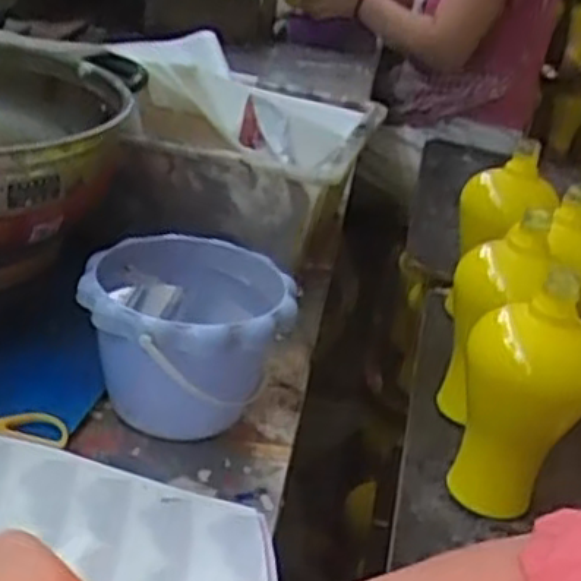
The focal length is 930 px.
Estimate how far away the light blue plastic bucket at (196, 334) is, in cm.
71.2
